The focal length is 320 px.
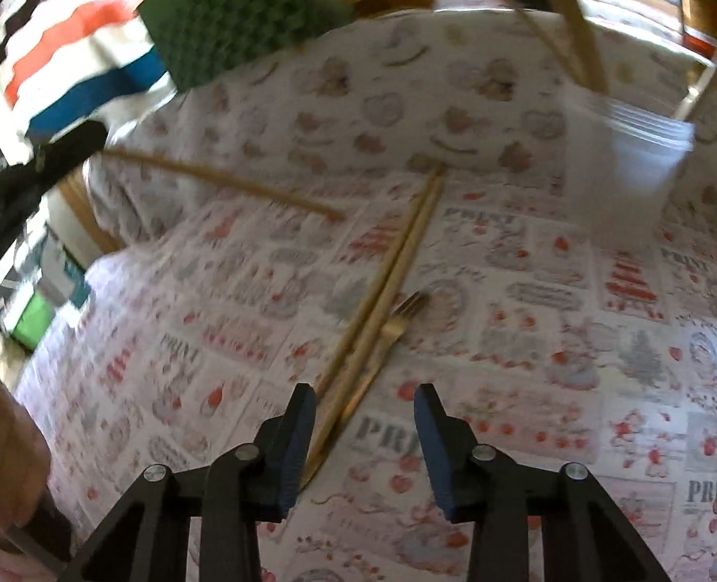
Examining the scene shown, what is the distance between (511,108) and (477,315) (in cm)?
17.0

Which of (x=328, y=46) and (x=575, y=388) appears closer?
(x=575, y=388)

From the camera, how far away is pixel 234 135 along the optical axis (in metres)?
0.300

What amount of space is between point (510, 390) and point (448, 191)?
6.77 inches

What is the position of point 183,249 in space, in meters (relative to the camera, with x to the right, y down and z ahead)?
(-0.186, -0.046, 0.298)

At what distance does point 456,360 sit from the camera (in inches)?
5.80

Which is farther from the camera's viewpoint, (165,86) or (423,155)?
(165,86)

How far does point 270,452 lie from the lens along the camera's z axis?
0.242 ft

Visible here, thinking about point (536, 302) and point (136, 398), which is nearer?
point (536, 302)

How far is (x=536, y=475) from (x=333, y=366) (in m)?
0.117

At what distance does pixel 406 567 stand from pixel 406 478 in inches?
1.59

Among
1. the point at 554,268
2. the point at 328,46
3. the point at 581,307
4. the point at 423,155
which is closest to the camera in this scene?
the point at 581,307

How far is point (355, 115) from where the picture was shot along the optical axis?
248 millimetres

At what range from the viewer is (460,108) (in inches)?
8.43

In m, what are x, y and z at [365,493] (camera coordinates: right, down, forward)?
(0.003, 0.086, 0.115)

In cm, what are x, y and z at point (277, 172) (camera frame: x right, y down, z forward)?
(-9.1, -13.4, 33.2)

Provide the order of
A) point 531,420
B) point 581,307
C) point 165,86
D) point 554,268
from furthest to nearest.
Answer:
1. point 165,86
2. point 554,268
3. point 581,307
4. point 531,420

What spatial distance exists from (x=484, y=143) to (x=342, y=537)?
284mm

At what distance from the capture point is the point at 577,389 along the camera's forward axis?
118mm

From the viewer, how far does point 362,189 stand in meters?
0.276

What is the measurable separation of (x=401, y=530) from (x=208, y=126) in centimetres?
39.4

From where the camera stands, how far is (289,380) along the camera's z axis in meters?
0.164

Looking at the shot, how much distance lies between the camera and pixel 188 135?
31.5 cm
